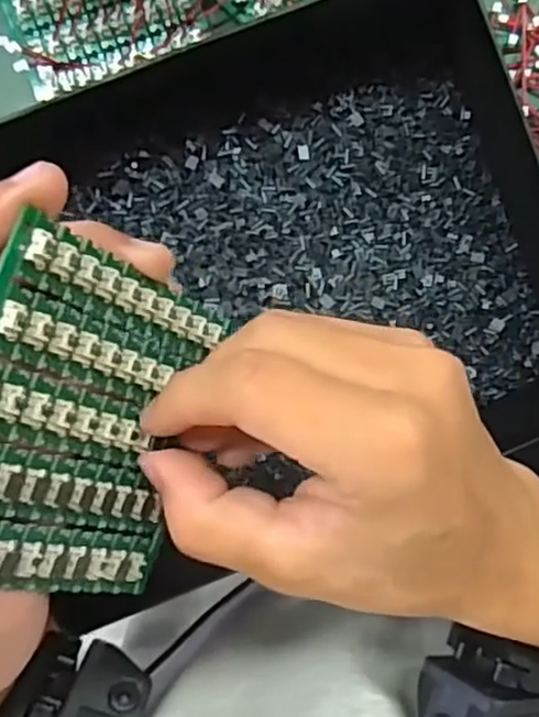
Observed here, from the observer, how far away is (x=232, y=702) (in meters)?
0.284

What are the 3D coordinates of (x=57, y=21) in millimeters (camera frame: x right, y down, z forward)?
(-92, -152, 335)

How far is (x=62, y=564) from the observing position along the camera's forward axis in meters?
0.198

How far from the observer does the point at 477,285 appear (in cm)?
30.7

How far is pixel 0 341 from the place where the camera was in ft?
0.576

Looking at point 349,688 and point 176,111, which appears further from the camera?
point 176,111

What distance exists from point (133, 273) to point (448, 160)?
159mm

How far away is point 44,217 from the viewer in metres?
0.179

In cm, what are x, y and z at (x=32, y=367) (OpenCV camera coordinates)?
(-5.5, 0.2, 18.3)

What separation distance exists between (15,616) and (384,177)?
20.9 cm

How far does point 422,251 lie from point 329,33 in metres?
0.098

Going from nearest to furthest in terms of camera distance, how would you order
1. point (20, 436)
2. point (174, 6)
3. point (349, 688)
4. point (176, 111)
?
point (20, 436) → point (349, 688) → point (176, 111) → point (174, 6)

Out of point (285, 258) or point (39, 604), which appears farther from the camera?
point (285, 258)

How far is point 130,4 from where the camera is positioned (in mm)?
329

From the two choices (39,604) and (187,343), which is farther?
(187,343)

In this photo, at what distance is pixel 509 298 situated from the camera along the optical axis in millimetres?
309

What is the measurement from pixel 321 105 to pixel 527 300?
12.5 centimetres

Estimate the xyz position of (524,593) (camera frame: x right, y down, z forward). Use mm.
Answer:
(77, 70, 207)

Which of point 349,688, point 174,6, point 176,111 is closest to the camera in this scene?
point 349,688

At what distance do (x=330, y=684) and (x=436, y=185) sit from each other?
0.204 metres

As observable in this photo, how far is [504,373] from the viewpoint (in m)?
0.319

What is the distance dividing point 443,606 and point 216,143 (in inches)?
7.93

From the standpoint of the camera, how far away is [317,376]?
0.175 metres
